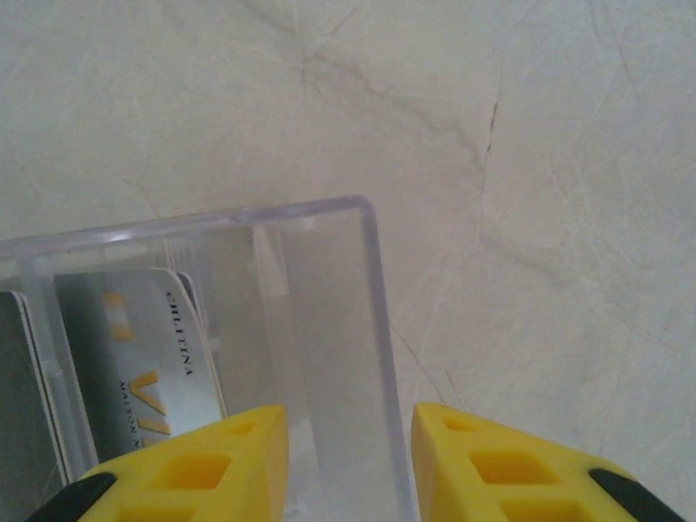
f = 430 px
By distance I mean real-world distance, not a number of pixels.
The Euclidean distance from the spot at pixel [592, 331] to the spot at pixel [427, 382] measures 0.07 m.
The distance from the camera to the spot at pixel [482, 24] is 0.15 m.
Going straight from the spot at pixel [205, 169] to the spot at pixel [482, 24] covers 0.11 m.
